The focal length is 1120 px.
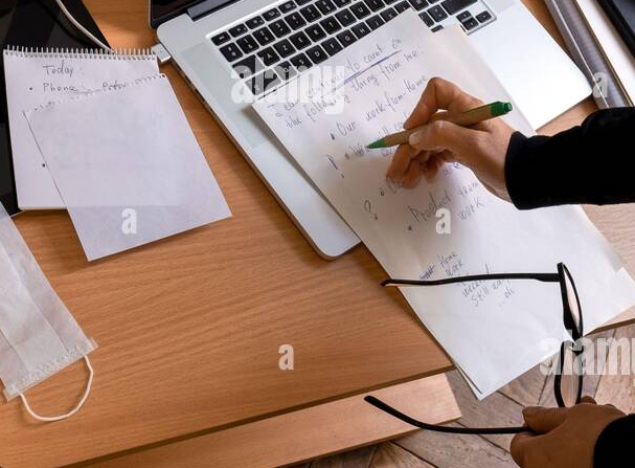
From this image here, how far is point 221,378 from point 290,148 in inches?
9.7

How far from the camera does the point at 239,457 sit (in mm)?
1688

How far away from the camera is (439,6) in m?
1.27

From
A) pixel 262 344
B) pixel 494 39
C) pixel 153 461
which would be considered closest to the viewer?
pixel 262 344

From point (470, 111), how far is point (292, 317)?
0.27 m

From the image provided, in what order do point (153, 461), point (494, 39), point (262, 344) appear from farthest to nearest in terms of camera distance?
point (153, 461)
point (494, 39)
point (262, 344)

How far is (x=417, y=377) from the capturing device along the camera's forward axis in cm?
108

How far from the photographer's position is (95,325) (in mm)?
1028

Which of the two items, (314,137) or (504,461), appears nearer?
(314,137)

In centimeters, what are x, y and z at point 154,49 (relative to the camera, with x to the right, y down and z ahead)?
(-17, -19, 115)

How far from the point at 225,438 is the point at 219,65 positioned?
71cm

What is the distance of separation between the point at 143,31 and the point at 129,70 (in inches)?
2.1

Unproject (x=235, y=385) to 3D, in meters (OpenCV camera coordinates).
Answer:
(-0.08, 0.14, 1.04)

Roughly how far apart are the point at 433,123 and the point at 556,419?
1.06 feet

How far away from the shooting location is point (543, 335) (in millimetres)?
1130

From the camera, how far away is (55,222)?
1059 millimetres

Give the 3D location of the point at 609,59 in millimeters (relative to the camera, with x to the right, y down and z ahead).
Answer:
(340, -204, 1296)

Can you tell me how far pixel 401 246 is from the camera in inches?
44.5

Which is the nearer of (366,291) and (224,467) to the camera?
(366,291)

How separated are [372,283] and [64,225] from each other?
31cm

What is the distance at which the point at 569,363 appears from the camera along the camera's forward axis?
1782 mm

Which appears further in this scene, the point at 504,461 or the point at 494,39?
the point at 504,461

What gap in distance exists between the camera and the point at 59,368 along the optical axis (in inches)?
39.4
